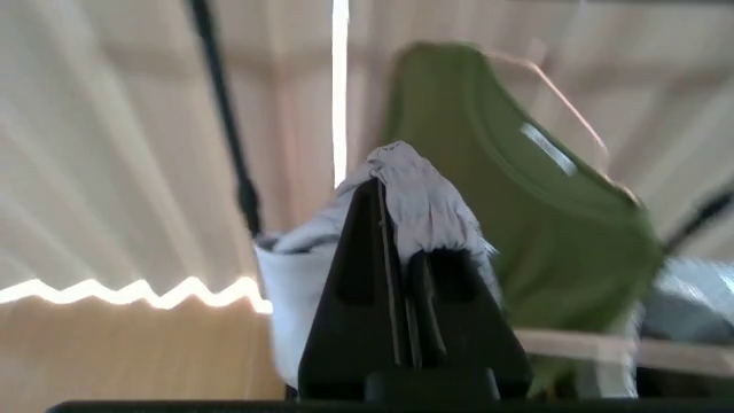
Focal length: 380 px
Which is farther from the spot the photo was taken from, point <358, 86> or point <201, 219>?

point <201, 219>

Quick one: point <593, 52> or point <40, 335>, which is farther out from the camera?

point <40, 335>

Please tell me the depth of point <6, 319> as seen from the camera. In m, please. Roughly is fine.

1.22m

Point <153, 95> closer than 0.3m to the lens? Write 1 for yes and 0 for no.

0

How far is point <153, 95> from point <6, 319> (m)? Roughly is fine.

1.17m

